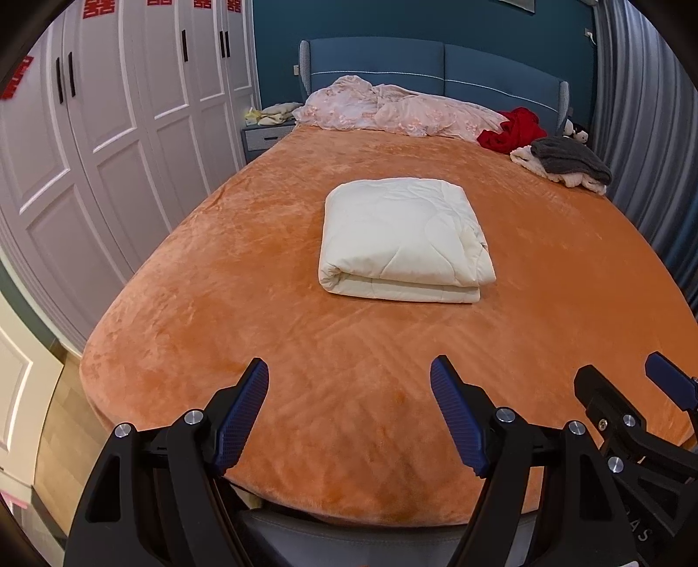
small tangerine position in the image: not visible
camera range to the point at <446, 138>: 1137 mm
crumpled pink floral duvet visible: true
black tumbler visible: false
depth difference (the point at <126, 230> farther than the point at <212, 458>): 802 mm
the cream quilted comforter distance to camera: 362 mm
